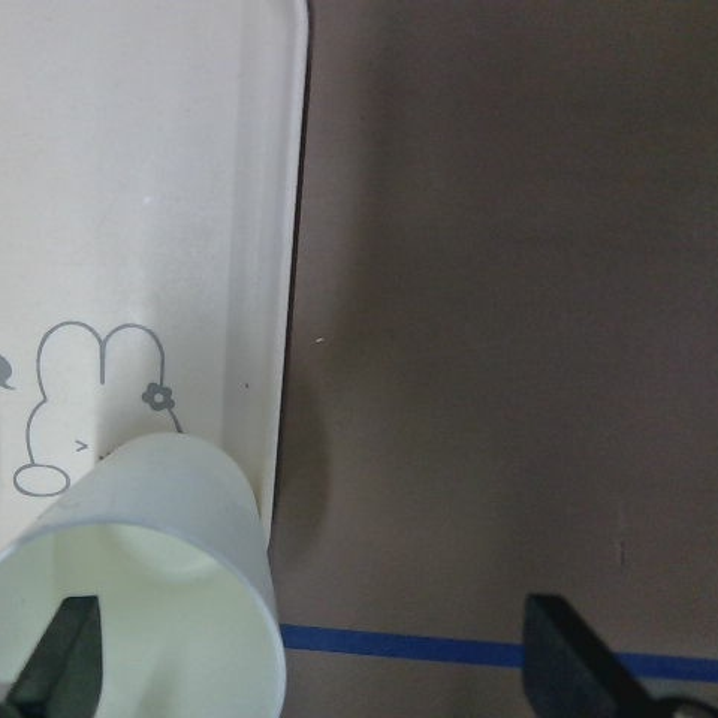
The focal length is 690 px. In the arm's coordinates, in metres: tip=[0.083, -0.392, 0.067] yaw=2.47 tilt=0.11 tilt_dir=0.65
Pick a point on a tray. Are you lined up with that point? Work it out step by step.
Tray: at (41, 220)
Where the gripper would land: (309, 480)
Gap right in the image ~ -0.083 m
Gap up in the image ~ 0.089 m
Image right, in the arm's axes = (cos(yaw), sin(yaw)) = (cos(2.47), sin(2.47)) = (-0.783, 0.622)
Image up, in the arm's axes = (-sin(yaw), cos(yaw)) = (-0.622, -0.783)
Move = gap right * image right + gap up * image up = -0.083 * (-0.783, 0.622) + 0.089 * (-0.622, -0.783) = (0.010, -0.121) m
New position = tip + move = (0.083, -0.392) + (0.010, -0.121) = (0.093, -0.513) m
Distance to move = sqrt(0.010**2 + (-0.121)**2) = 0.121 m
Lined up (within 0.02 m)? 0.121 >= 0.02, so no
